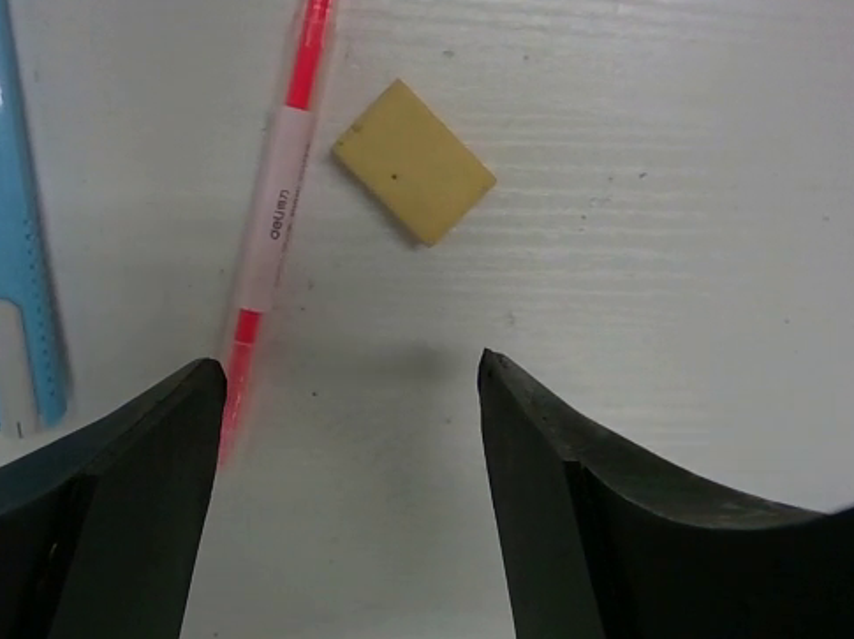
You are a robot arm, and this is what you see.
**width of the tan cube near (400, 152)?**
22 mm

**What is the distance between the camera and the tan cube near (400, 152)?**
155 mm

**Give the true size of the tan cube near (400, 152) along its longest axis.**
32 mm

